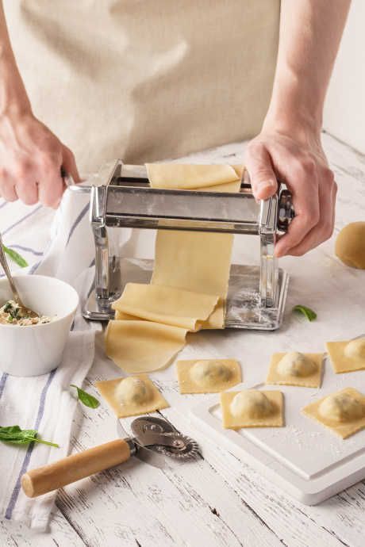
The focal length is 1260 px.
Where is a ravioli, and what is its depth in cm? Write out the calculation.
Pixel: (132, 395)
Endpoints: (98, 390), (167, 403)
Apparent span = sqrt((167 - 98)^2 + (403 - 390)^2) = 70 px
Real span ≈ 6.1 cm
Distance from the camera = focal length * real span / apparent span = 1260 * 6.1 / 70 = 109.8 cm
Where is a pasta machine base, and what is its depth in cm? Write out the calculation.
Pixel: (236, 296)
Endpoints: (94, 290), (284, 301)
Apparent span = sqrt((284 - 94)^2 + (301 - 290)^2) = 190 px
Real span ≈ 18.7 cm
Distance from the camera = focal length * real span / apparent span = 1260 * 18.7 / 190 = 124.0 cm
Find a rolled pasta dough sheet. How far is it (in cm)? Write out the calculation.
Pixel: (175, 277)
Endpoints: (140, 371), (218, 166)
Apparent span = sqrt((218 - 140)^2 + (371 - 166)^2) = 219 px
Real span ≈ 21.2 cm
Distance from the camera = focal length * real span / apparent span = 1260 * 21.2 / 219 = 122.0 cm
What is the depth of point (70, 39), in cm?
142.1
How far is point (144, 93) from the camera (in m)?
1.456
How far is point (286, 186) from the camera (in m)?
1.207
